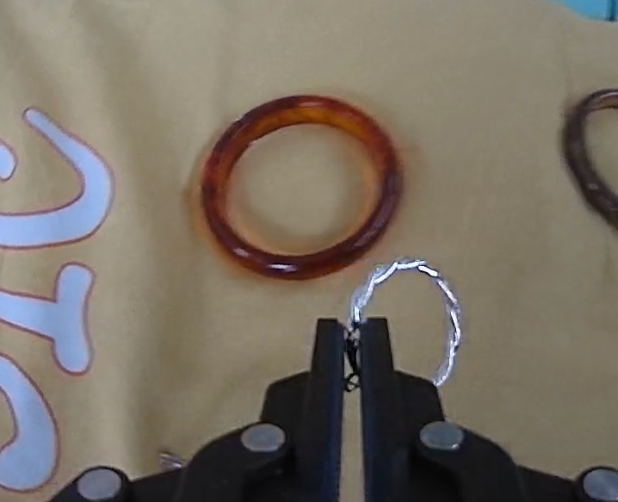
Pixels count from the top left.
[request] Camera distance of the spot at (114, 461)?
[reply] 15.5cm
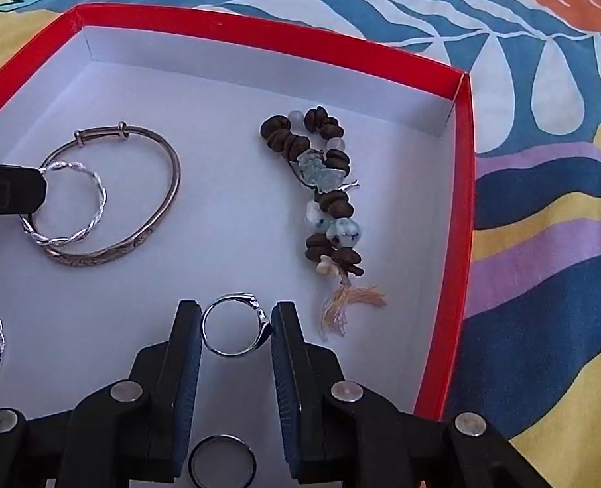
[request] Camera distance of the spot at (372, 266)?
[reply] 14.3cm
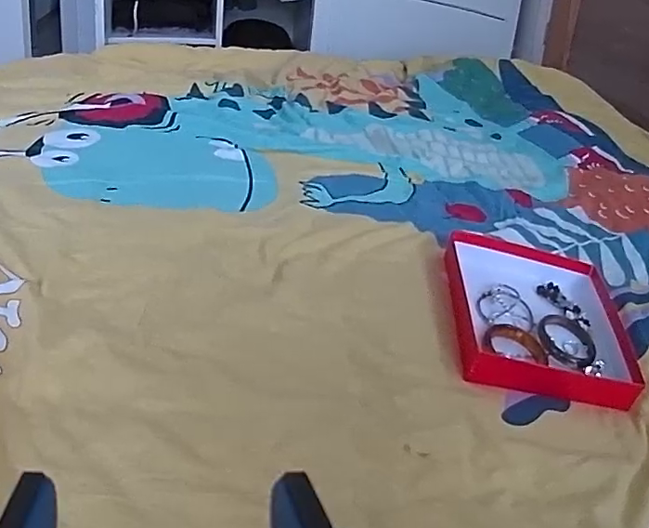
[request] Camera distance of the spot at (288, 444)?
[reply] 41.0cm
